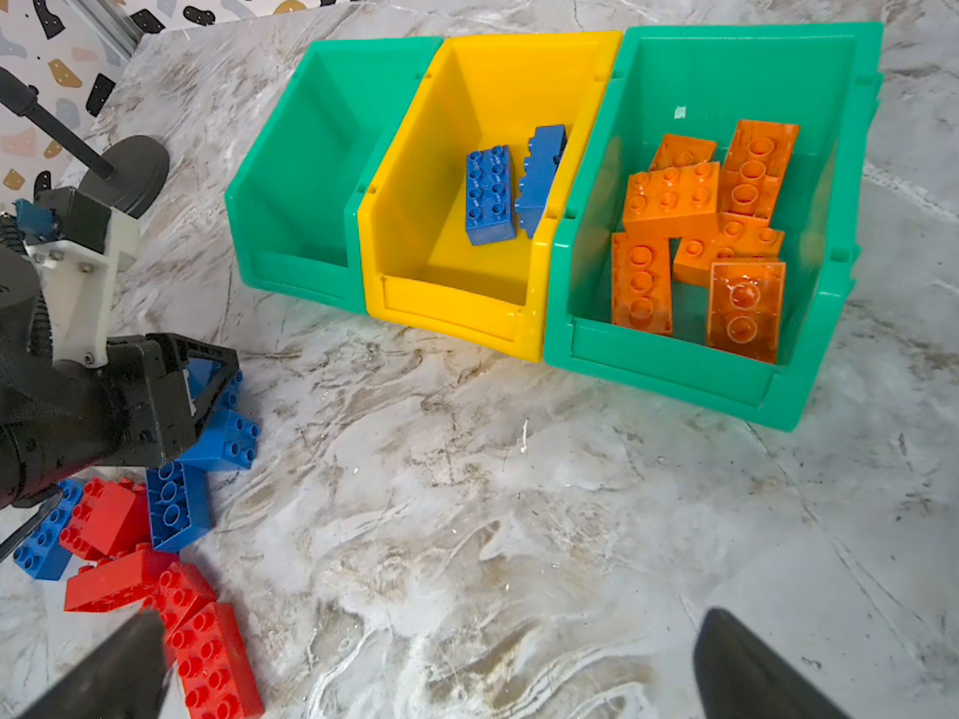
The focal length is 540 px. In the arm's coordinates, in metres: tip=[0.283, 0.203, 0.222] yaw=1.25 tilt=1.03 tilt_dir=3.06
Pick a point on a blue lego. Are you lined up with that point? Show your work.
Blue lego: at (487, 168)
Where the gripper would land if it went straight down: (586, 660)
Offset right in the image ≈ -0.028 m
Offset up in the image ≈ 0.284 m
Image right, in the arm's axes = (cos(yaw), sin(yaw)) = (cos(1.25), sin(1.25)) = (0.315, 0.949)
Image up, in the arm's axes = (-sin(yaw), cos(yaw)) = (-0.949, 0.315)
Move = offset right × image right + offset up × image up = -0.028 × (0.315, 0.949) + 0.284 × (-0.949, 0.315) = (-0.278, 0.063) m
Goal = tip + move = (0.283, 0.203) + (-0.278, 0.063) = (0.005, 0.266) m
Distance to move = √((-0.278)² + 0.063²) = 0.285 m
Lined up (within 0.02 m)? 0.285 ≥ 0.02, so no
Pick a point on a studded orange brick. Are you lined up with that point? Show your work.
Studded orange brick: at (756, 165)
Where the gripper would land if it went straight down: (586, 660)
Offset right in the image ≈ 0.129 m
Offset up in the image ≈ 0.230 m
Image right, in the arm's axes = (cos(yaw), sin(yaw)) = (cos(1.25), sin(1.25)) = (0.315, 0.949)
Image up, in the arm's axes = (-sin(yaw), cos(yaw)) = (-0.949, 0.315)
Move = offset right × image right + offset up × image up = 0.129 × (0.315, 0.949) + 0.230 × (-0.949, 0.315) = (-0.178, 0.195) m
Goal = tip + move = (0.283, 0.203) + (-0.178, 0.195) = (0.105, 0.398) m
Distance to move = √((-0.178)² + 0.195²) = 0.264 m
Lined up (within 0.02 m)? 0.264 ≥ 0.02, so no
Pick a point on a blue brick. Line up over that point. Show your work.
Blue brick: at (177, 486)
Where the gripper would land if it went straight down: (586, 660)
Offset right in the image ≈ -0.259 m
Offset up in the image ≈ 0.095 m
Image right, in the arm's axes = (cos(yaw), sin(yaw)) = (cos(1.25), sin(1.25)) = (0.315, 0.949)
Image up, in the arm's axes = (-sin(yaw), cos(yaw)) = (-0.949, 0.315)
Move = offset right × image right + offset up × image up = -0.259 × (0.315, 0.949) + 0.095 × (-0.949, 0.315) = (-0.172, -0.216) m
Goal = tip + move = (0.283, 0.203) + (-0.172, -0.216) = (0.111, -0.013) m
Distance to move = √((-0.172)² + (-0.216)²) = 0.276 m
Lined up before moving (within 0.02 m)? 0.276 ≥ 0.02, so no
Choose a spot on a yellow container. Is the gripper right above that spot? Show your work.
Yellow container: at (503, 84)
Where the gripper would land if it went straight down: (586, 660)
Offset right in the image ≈ -0.006 m
Offset up in the image ≈ 0.323 m
Image right, in the arm's axes = (cos(yaw), sin(yaw)) = (cos(1.25), sin(1.25)) = (0.315, 0.949)
Image up, in the arm's axes = (-sin(yaw), cos(yaw)) = (-0.949, 0.315)
Move = offset right × image right + offset up × image up = -0.006 × (0.315, 0.949) + 0.323 × (-0.949, 0.315) = (-0.308, 0.096) m
Goal = tip + move = (0.283, 0.203) + (-0.308, 0.096) = (-0.025, 0.299) m
Distance to move = √((-0.308)² + 0.096²) = 0.323 m
Lined up (within 0.02 m)? 0.323 ≥ 0.02, so no
